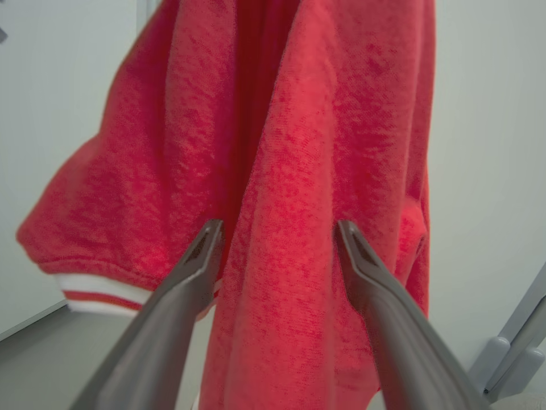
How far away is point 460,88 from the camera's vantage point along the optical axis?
50.4 centimetres

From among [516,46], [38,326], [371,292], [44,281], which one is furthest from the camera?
[38,326]

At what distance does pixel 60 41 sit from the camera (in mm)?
477

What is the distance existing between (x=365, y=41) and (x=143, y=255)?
0.389ft

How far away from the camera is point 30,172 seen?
19.88 inches

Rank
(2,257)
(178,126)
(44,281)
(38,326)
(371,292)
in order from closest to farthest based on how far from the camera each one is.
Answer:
(371,292) < (178,126) < (2,257) < (44,281) < (38,326)

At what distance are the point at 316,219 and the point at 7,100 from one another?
1.952 feet

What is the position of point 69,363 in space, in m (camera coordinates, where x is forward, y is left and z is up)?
(0.596, 0.451, -0.352)

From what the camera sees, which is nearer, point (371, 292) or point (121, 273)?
point (371, 292)

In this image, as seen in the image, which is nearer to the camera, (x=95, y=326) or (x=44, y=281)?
(x=44, y=281)

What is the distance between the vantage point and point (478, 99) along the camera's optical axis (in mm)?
499

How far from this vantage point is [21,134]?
0.472 meters

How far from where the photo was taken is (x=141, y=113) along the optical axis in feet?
0.360

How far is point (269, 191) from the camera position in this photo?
0.309 ft

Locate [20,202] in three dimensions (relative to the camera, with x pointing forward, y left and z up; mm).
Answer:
(506, 476, 5)

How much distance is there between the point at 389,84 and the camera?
0.104 m

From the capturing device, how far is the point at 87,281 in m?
0.107

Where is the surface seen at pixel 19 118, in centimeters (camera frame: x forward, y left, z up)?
(46.2, 44.0, 15.1)

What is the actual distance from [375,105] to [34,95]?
60.6 cm

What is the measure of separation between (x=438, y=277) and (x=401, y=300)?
643 millimetres

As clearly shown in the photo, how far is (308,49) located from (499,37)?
0.573m

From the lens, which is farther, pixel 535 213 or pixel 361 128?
pixel 535 213

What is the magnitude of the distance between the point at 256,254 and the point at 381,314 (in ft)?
0.136
